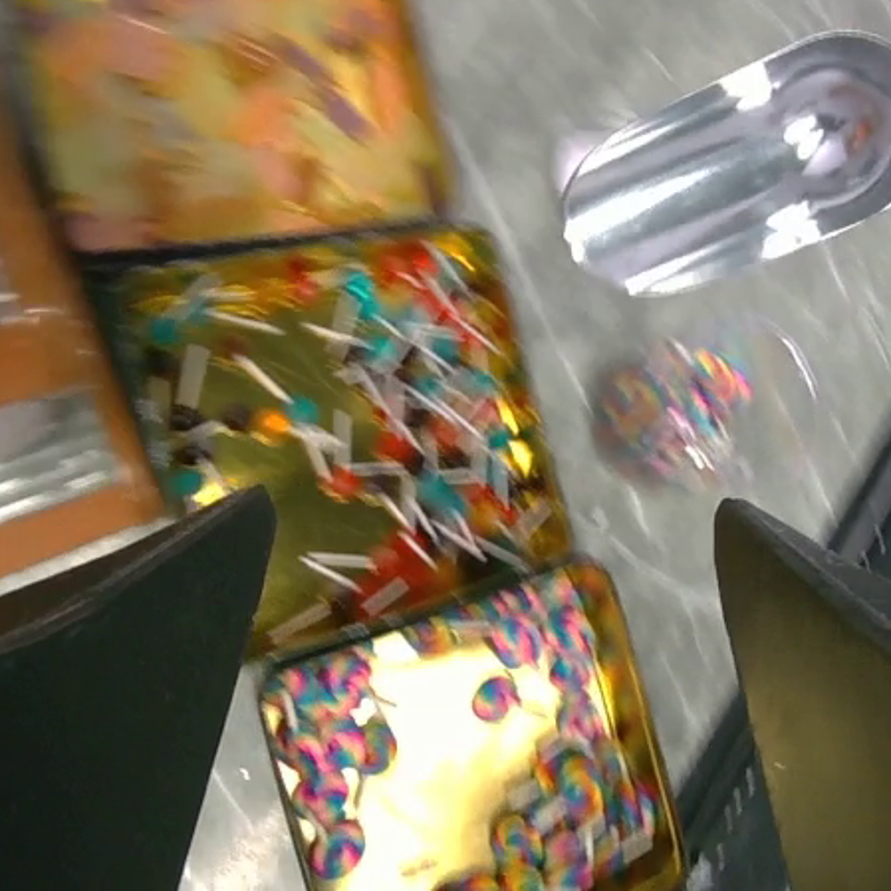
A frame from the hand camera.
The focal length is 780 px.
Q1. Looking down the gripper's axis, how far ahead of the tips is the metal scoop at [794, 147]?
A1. Roughly 115 millimetres

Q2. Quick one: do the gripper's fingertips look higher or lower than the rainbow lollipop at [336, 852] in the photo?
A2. Higher

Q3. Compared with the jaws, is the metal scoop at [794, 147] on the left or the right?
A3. Right

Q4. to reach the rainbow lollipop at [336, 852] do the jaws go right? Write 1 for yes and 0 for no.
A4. 0

